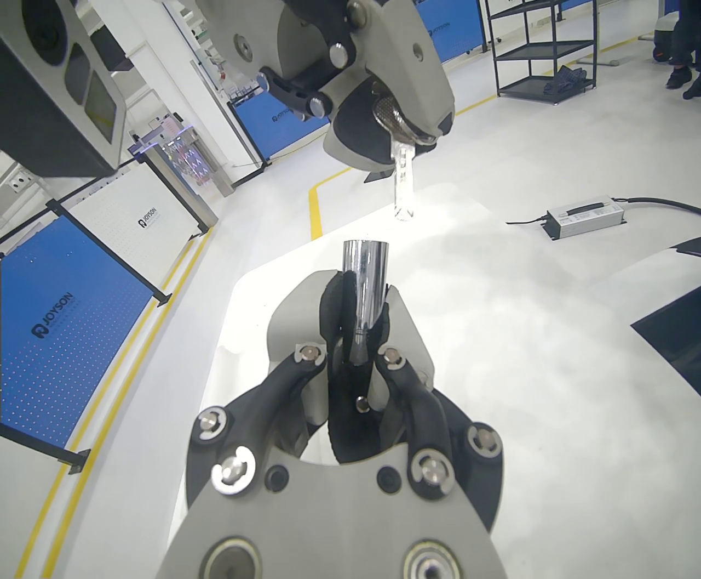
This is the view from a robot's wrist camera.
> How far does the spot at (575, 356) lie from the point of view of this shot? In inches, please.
about 10.3 inches
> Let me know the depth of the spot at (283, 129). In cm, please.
about 454.5 centimetres
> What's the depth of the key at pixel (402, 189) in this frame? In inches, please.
about 4.6 inches
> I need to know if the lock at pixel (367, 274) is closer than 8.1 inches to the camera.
yep
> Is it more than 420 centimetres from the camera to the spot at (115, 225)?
nope
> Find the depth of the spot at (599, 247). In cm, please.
about 98.0 centimetres
